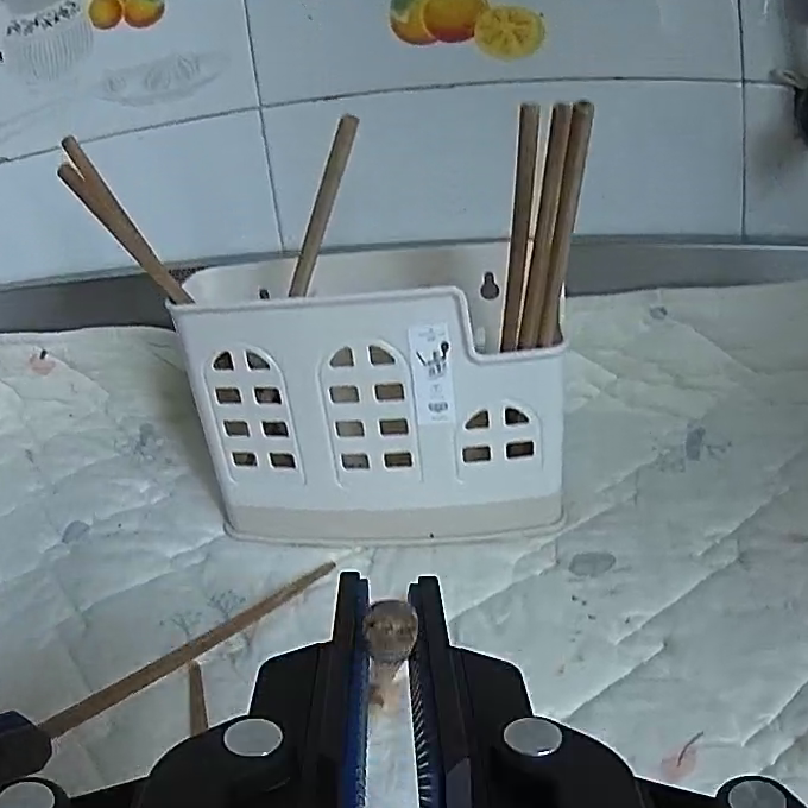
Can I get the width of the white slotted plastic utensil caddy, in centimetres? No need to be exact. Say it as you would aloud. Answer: nineteen centimetres
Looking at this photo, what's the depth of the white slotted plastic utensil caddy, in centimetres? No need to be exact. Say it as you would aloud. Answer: thirty-six centimetres
